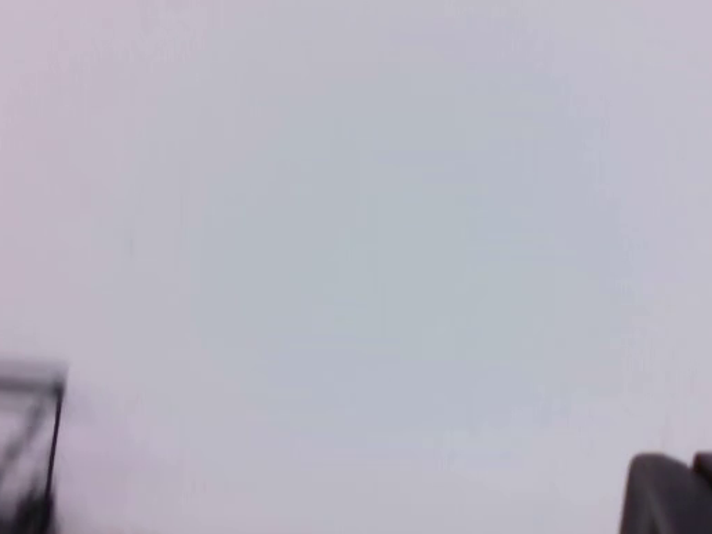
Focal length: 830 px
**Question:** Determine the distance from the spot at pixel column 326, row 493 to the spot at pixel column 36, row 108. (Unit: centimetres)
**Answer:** 37.9 centimetres

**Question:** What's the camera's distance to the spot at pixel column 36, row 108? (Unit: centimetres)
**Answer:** 62.0 centimetres

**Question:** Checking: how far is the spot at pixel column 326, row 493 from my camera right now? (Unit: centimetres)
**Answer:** 69.8 centimetres

